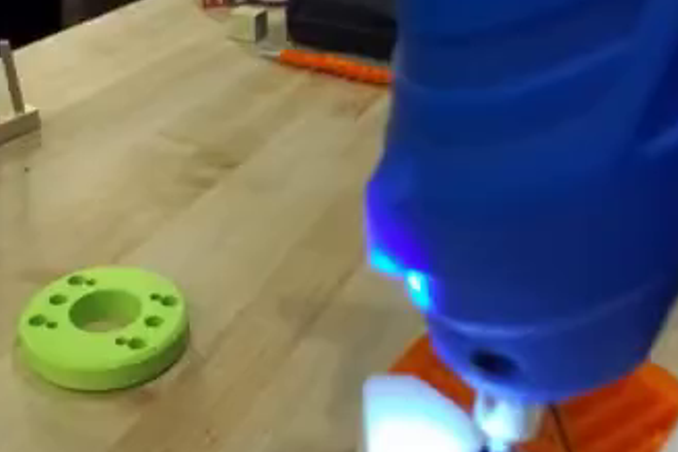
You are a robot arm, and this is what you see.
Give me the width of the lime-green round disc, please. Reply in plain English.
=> The width across the lime-green round disc works out to 8.8 cm.
